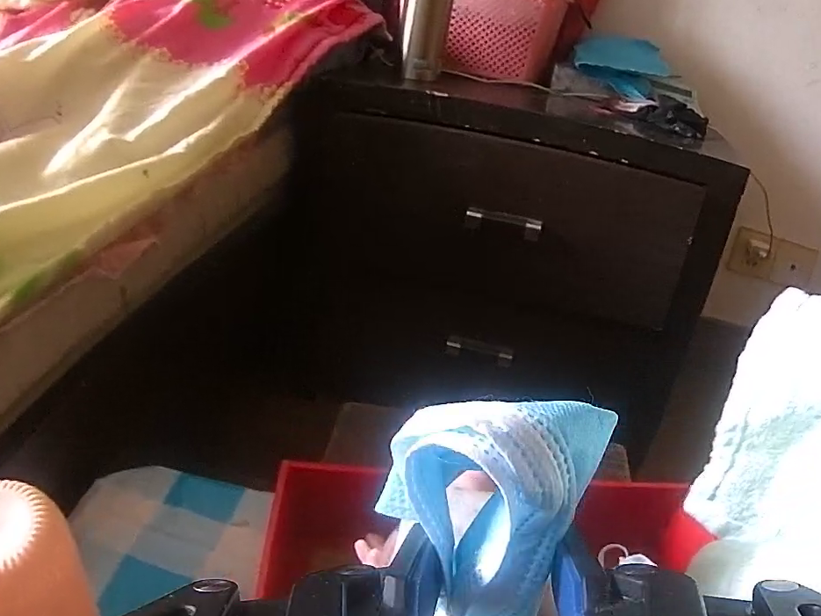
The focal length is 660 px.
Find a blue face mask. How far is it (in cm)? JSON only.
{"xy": [543, 452], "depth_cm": 12.4}
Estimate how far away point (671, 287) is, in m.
0.764
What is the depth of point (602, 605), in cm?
10.0
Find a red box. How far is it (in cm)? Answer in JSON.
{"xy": [323, 508], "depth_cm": 40.4}
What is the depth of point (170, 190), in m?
0.475
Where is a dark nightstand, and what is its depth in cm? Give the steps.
Position in the image: (499, 242)
Endpoints: (294, 212), (703, 301)
Span in pixels = √((703 - 294)² + (301 - 212)²) = 419 px
Real span ≈ 52.1 cm
Depth = focal length × real span / span in pixels = 660 × 52.1 / 419 = 82.1 cm
